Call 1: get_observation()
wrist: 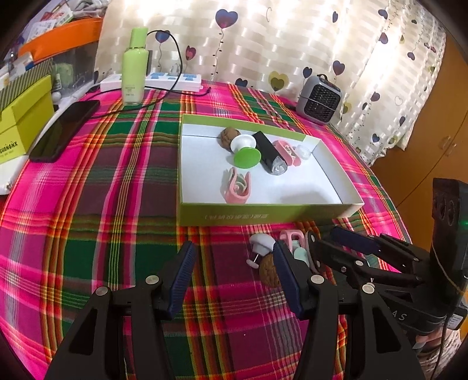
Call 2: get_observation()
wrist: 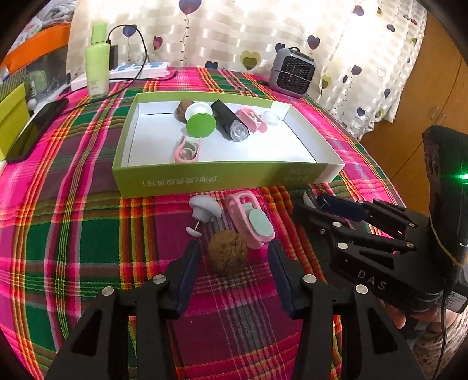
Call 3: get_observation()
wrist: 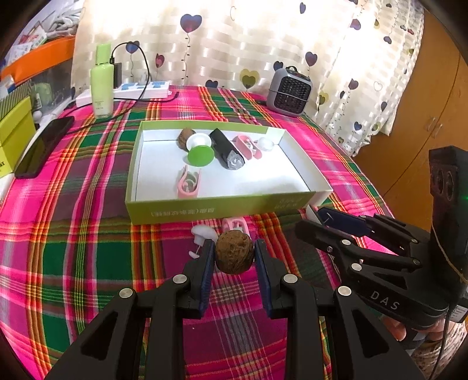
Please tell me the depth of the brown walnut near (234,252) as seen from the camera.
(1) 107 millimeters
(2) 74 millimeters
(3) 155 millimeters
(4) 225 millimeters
1
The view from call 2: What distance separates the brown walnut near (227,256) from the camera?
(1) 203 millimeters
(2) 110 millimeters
2
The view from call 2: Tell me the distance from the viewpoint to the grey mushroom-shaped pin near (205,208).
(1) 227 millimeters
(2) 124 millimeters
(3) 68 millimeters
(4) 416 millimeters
2
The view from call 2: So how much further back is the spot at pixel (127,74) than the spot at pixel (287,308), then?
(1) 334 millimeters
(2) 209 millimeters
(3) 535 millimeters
2
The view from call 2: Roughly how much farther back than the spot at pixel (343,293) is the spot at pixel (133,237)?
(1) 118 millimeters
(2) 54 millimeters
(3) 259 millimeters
2
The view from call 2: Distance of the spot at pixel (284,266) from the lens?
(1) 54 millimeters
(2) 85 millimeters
2
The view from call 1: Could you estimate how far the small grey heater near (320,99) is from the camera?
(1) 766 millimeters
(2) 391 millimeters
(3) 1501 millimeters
2
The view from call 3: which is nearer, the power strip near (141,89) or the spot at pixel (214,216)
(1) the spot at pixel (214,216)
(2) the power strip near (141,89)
1
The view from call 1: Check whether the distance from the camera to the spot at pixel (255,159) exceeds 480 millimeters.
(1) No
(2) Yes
1
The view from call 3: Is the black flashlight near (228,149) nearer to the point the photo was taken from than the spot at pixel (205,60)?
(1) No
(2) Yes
2
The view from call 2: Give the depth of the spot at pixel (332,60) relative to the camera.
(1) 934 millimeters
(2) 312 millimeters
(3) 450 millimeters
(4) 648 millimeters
3
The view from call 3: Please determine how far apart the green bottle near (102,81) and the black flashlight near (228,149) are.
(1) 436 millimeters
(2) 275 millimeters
2
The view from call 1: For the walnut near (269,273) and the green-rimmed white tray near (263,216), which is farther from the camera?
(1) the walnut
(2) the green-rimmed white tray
2
